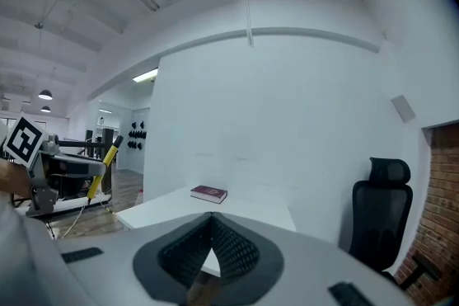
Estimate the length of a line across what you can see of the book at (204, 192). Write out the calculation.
Physical size ≈ 23.3 cm
Opposite edges: (191, 190), (224, 197)
Size in pixels = sqrt((224 - 191)^2 + (197 - 190)^2) = 34 px
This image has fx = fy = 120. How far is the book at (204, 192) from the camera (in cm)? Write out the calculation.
Distance from the camera = focal length * physical size / size in pixels = 120 * 23.3 / 34 = 82.2 cm
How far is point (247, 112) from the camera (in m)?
0.864
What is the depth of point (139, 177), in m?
3.716
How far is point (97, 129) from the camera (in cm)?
365.3
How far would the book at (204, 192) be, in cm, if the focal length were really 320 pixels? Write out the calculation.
Distance from the camera = focal length * physical size / size in pixels = 320 * 23.3 / 34 = 219.3 cm
